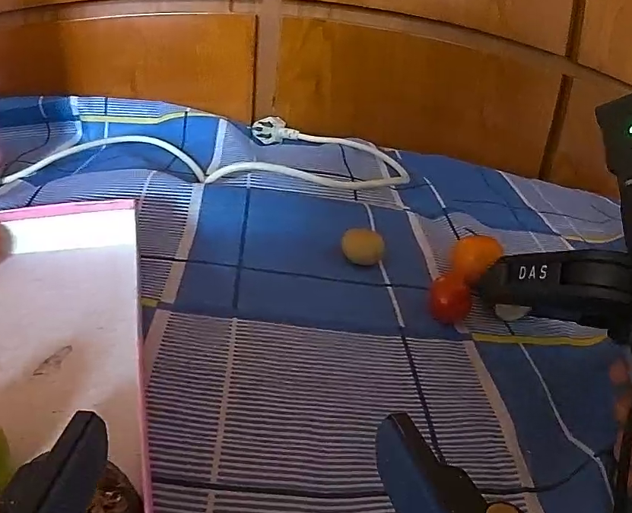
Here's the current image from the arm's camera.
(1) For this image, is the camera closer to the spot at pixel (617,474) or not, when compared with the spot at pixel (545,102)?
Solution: Yes.
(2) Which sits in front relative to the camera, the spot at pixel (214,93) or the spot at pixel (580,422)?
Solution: The spot at pixel (580,422).
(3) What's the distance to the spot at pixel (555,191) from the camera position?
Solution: Approx. 53.4 cm.
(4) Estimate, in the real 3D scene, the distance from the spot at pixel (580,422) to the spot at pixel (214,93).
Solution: Approx. 46.6 cm.
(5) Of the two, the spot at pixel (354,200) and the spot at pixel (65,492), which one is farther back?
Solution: The spot at pixel (354,200).
